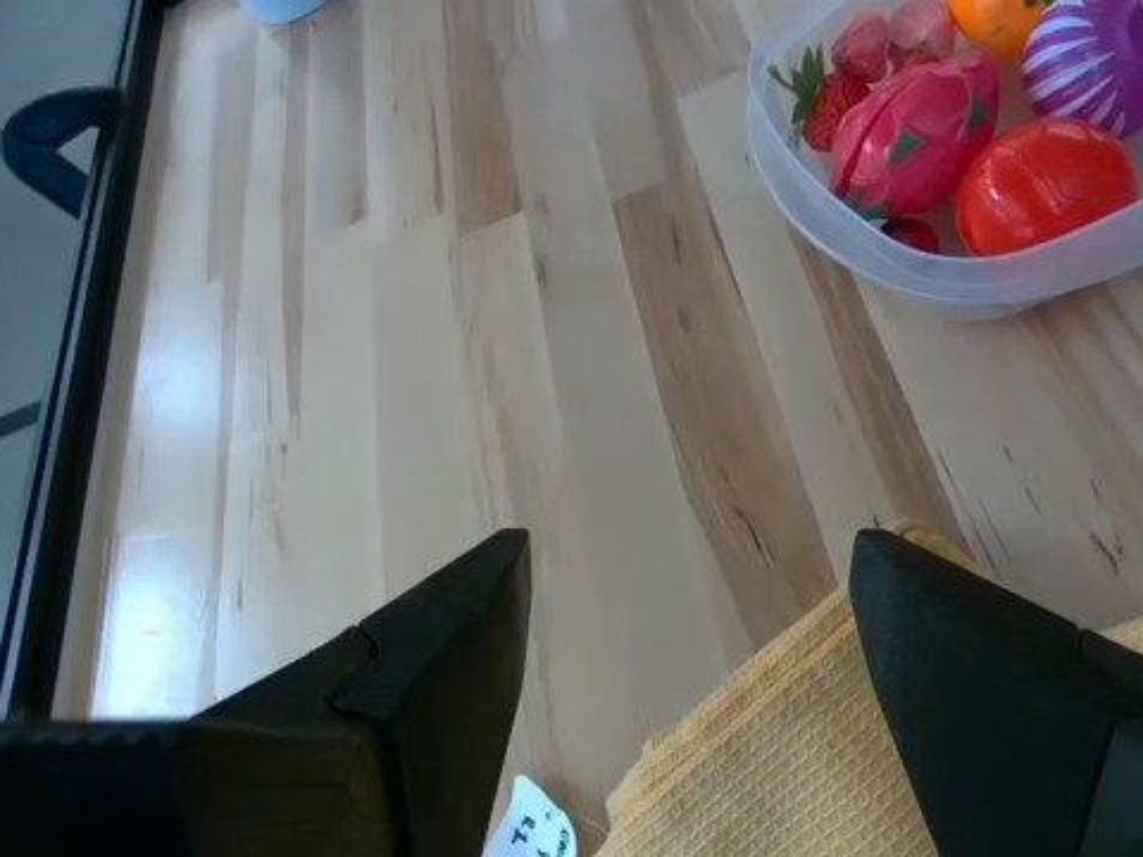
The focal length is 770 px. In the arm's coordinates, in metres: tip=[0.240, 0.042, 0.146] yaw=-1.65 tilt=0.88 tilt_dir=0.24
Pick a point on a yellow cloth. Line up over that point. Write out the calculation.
Yellow cloth: pixel (770, 777)
Going straight down, the gripper lands at: (833, 695)
Error right in the image: about -0.021 m
Error up in the image: about -0.020 m
Image right, in the arm's axes = (cos(yaw), sin(yaw)) = (cos(-1.65), sin(-1.65)) = (-0.079, -0.997)
Image up, in the arm's axes = (-sin(yaw), cos(yaw)) = (0.997, -0.079)
Move = error right * image right + error up * image up = -0.021 * (-0.079, -0.997) + (-0.020) * (0.997, -0.079) = (-0.018, 0.023) m
Target = tip + move = (0.240, 0.042) + (-0.018, 0.023) = (0.222, 0.065) m
Length of the move = sqrt((-0.018)^2 + 0.023^2) = 0.029 m
Lined up before moving (within 0.02 m)? 0.029 >= 0.02, so no
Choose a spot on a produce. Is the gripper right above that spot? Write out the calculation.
Produce: pixel (1051, 177)
Going straight down, the gripper lands at: (833, 695)
Error right in the image: about 0.091 m
Error up in the image: about 0.161 m
Image right, in the arm's axes = (cos(yaw), sin(yaw)) = (cos(-1.65), sin(-1.65)) = (-0.079, -0.997)
Image up, in the arm's axes = (-sin(yaw), cos(yaw)) = (0.997, -0.079)
Move = error right * image right + error up * image up = 0.091 * (-0.079, -0.997) + 0.161 * (0.997, -0.079) = (0.153, -0.103) m
Target = tip + move = (0.240, 0.042) + (0.153, -0.103) = (0.393, -0.061) m
Length of the move = sqrt(0.153^2 + (-0.103)^2) = 0.184 m
Lined up (within 0.02 m)? 0.184 >= 0.02, so no
